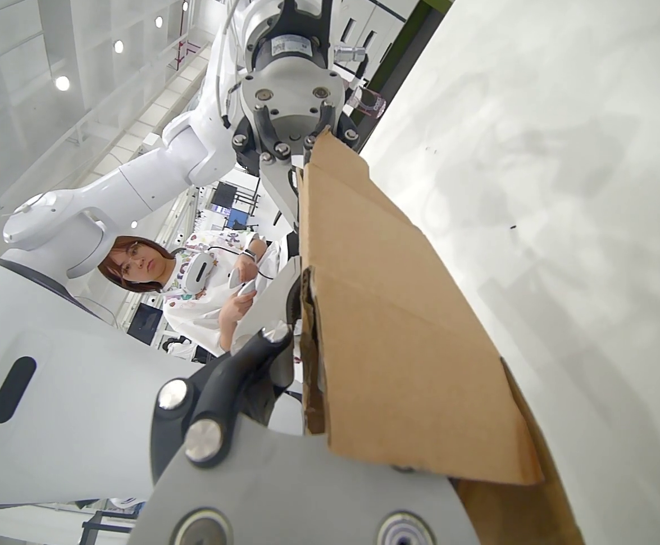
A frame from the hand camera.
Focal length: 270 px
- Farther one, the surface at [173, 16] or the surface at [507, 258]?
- The surface at [173, 16]
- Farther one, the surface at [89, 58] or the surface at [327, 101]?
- The surface at [89, 58]
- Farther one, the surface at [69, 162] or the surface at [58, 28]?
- The surface at [69, 162]
